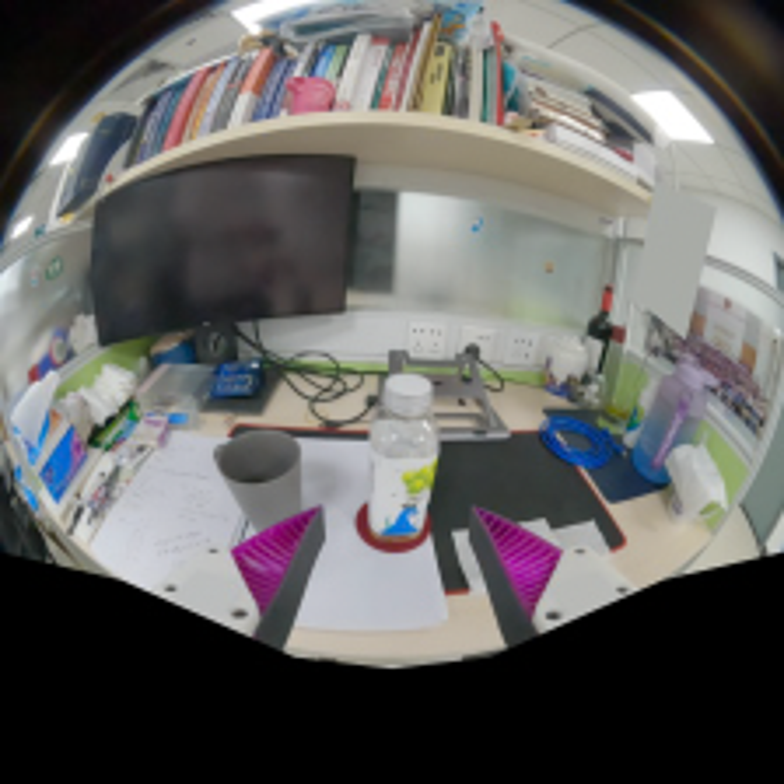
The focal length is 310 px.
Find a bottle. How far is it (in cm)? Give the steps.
Location: (404, 435)
Opposite edges: (371, 457), (434, 459)
Apparent size = √((434 - 371)² + (459 - 457)²) = 63 px
Actual size ≈ 5.3 cm
Distance from the camera = focal length × actual size / apparent size = 310 × 5.3 / 63 = 26.1 cm
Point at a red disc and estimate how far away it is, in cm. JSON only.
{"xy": [362, 519], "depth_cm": 33.0}
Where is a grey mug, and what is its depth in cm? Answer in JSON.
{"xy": [264, 470], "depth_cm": 32.0}
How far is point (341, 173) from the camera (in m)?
0.445
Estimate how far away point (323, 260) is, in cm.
51.8
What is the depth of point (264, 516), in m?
0.259
